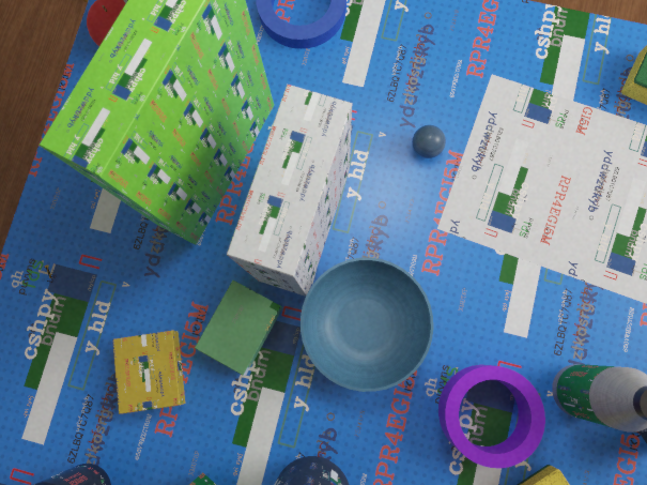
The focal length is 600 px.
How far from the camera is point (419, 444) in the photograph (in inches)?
26.95

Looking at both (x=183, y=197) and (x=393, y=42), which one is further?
(x=393, y=42)

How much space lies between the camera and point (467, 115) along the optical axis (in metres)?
0.750

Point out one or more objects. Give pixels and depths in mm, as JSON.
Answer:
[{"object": "box", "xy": [149, 372], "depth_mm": 682}, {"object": "ball", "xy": [429, 141], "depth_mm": 705}, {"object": "bowl", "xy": [367, 324], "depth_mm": 705}]

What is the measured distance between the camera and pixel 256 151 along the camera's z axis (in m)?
0.750

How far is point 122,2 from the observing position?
2.387ft

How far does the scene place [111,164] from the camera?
447 mm

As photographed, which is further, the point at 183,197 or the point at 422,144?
the point at 422,144

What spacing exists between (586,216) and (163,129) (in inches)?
19.84

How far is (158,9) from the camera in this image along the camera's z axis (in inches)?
18.15

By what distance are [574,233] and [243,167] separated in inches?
16.02

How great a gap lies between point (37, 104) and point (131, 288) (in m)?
1.166

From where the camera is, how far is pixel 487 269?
71.6 centimetres

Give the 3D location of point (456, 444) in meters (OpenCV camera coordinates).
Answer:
(0.139, 0.213, 0.638)

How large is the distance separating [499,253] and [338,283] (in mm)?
196

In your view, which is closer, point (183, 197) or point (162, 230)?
point (183, 197)

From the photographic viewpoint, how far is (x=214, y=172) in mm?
669

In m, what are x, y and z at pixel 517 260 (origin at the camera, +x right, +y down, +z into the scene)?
(0.229, 0.021, 0.717)
